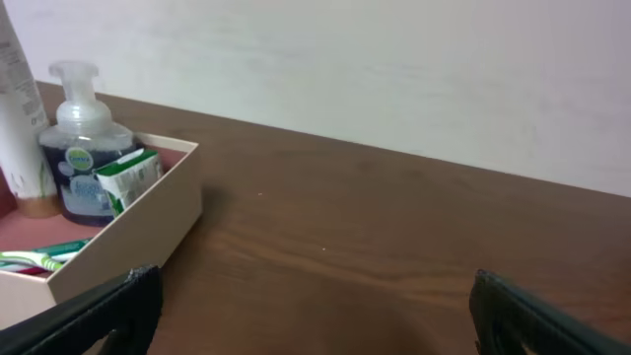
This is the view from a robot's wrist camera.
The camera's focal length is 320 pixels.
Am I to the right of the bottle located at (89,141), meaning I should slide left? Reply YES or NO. YES
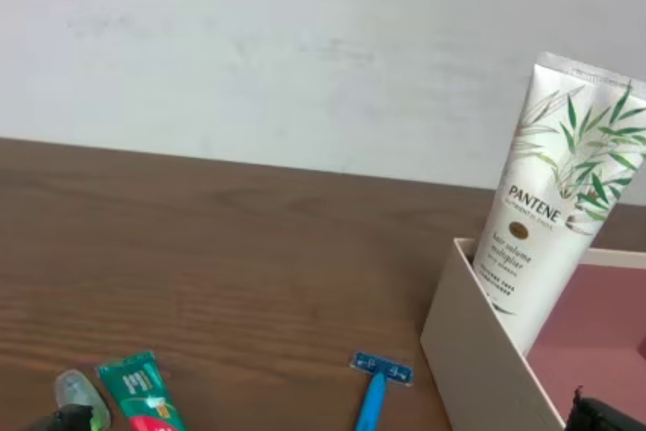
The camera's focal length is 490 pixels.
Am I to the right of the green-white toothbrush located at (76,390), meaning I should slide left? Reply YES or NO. YES
